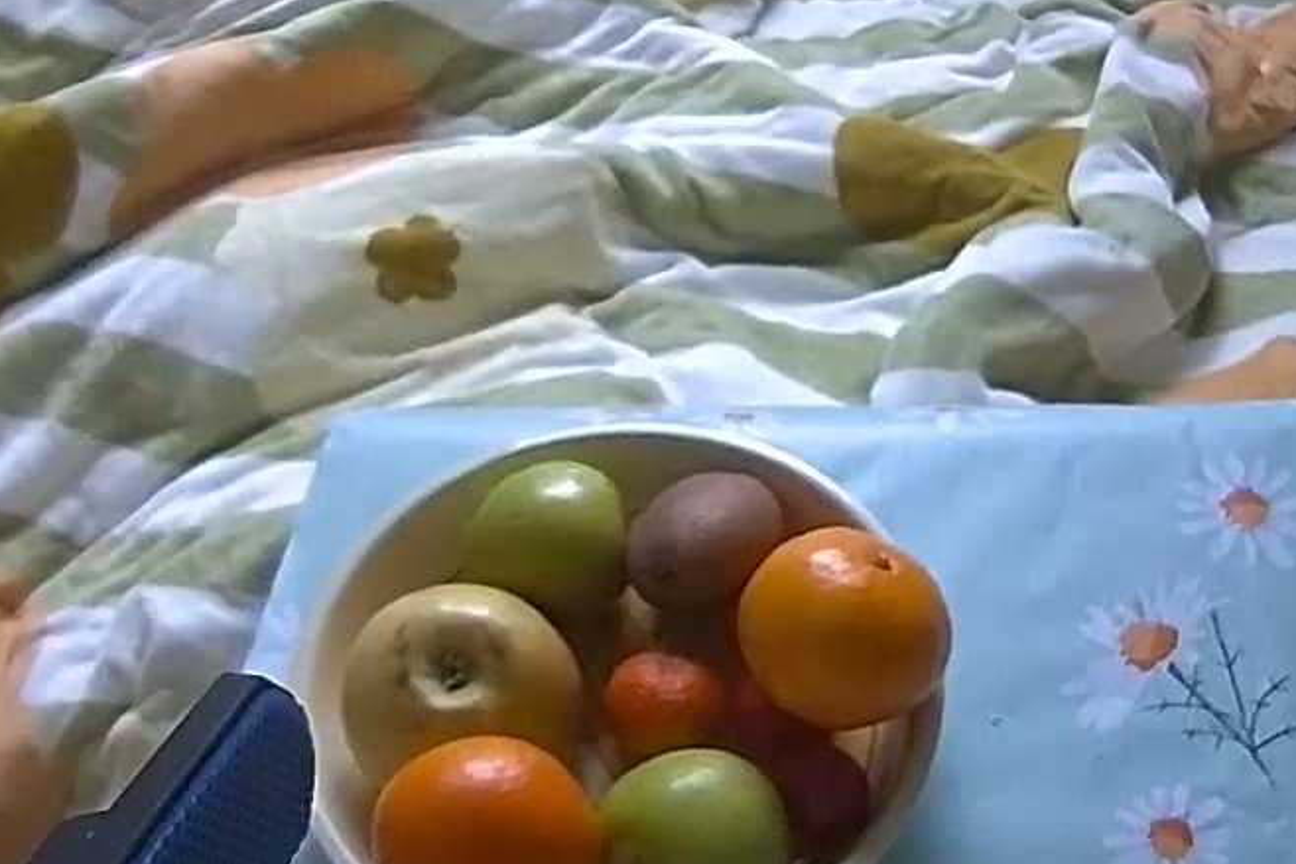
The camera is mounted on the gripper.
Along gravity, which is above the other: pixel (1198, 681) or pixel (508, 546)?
Pixel (508, 546).
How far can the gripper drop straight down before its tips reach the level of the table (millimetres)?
229 millimeters.
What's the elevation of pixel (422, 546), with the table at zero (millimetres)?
25 millimeters.
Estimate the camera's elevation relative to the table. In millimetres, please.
343 millimeters.
